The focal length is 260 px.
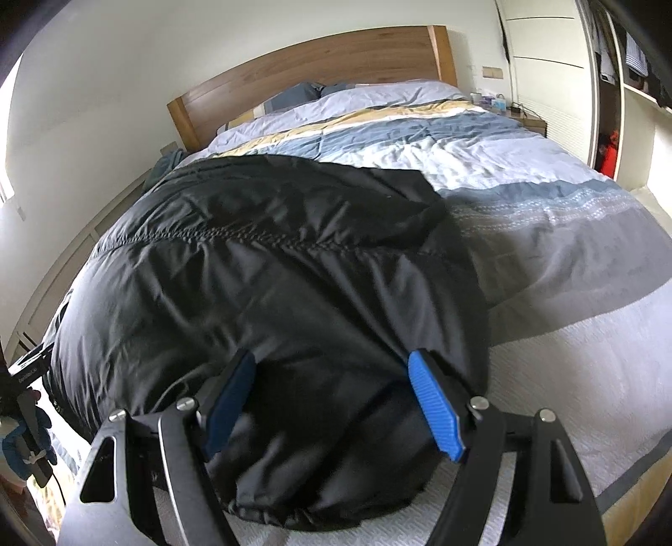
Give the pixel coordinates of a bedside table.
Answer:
(525, 118)

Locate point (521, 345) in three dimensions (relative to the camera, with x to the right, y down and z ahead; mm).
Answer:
(155, 51, 165)

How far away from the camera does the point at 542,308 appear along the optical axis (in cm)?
17.7

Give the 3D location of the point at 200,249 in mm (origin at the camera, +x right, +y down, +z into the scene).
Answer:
(-89, -22, 156)

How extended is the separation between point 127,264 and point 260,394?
13.7cm

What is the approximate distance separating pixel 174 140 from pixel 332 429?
6.837 ft

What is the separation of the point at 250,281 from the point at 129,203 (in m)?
1.983

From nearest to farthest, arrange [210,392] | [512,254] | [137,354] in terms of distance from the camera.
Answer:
[210,392]
[137,354]
[512,254]

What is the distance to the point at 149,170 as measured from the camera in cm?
153.9

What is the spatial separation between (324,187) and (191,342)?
160 millimetres

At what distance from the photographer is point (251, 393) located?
10.5 centimetres

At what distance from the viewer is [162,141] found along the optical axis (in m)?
1.412

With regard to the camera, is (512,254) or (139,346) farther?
(512,254)

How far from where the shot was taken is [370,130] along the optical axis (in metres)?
0.711

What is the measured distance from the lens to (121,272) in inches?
5.47

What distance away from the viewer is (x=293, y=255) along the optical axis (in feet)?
0.522

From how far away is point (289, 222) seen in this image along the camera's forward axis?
177 millimetres

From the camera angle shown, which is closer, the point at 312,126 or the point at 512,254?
the point at 512,254
